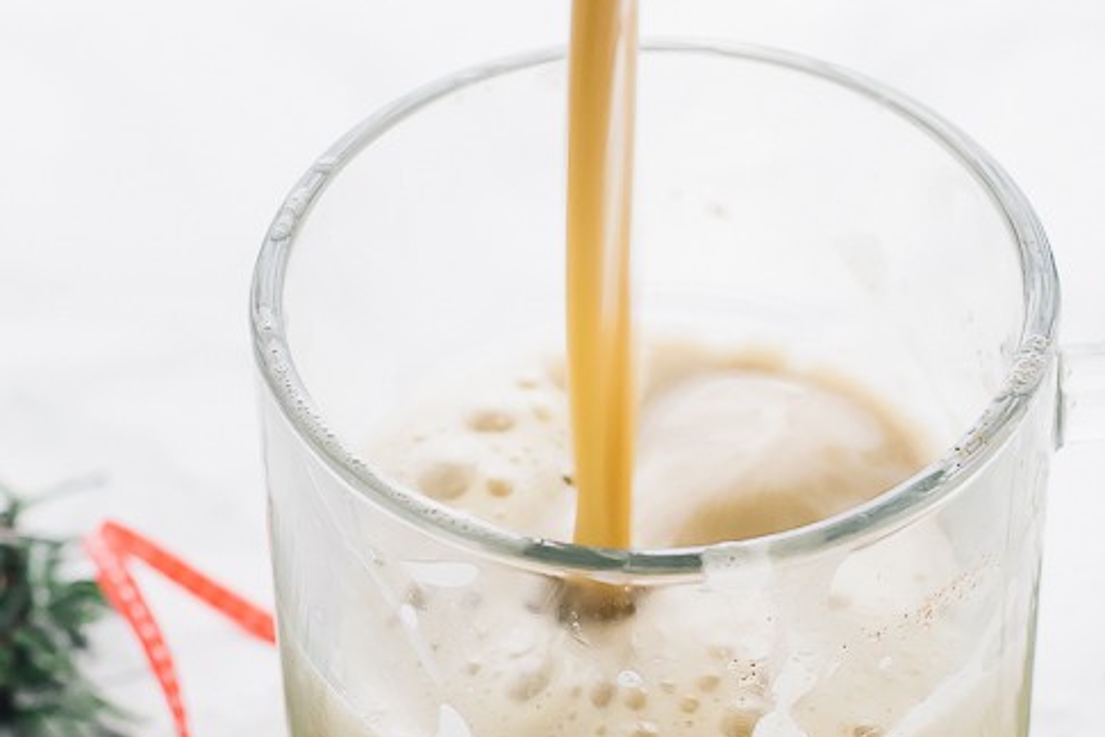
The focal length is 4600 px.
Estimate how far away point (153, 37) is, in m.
0.721
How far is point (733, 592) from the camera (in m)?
0.463
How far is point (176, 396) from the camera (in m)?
0.649
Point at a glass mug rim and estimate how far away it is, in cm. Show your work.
Location: (667, 558)
Opposite edges: (258, 346), (1056, 333)
Size in pixels = √((1056 - 258)² + (346 - 333)²) = 798 px
Physical size ≈ 8.2 cm
Depth = focal length × physical size / size in pixels = 4600 × 8.2 / 798 = 47.3 cm
